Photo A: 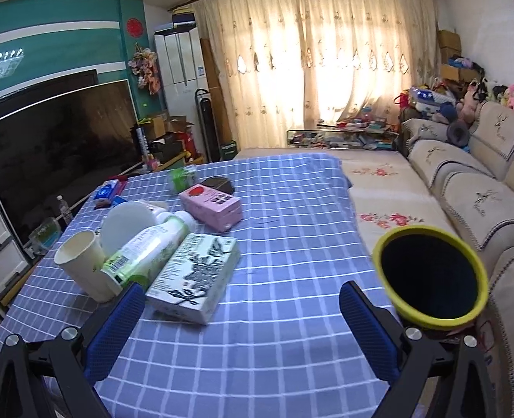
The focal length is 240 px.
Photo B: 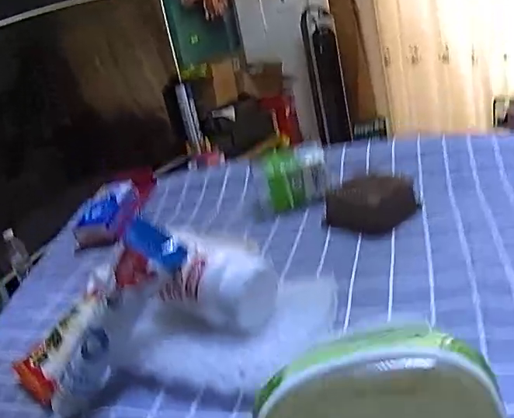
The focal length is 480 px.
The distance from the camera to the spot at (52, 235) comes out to one hundred seventy centimetres.
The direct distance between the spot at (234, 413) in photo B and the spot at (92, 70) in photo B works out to one hundred eighty-six centimetres.
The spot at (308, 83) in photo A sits two hundred forty-eight centimetres from the camera.
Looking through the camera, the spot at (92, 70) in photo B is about one hundred eighty-two centimetres away.
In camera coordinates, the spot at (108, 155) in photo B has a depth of one hundred ninety-two centimetres.
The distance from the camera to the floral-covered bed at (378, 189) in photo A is one hundred fifty-one centimetres.
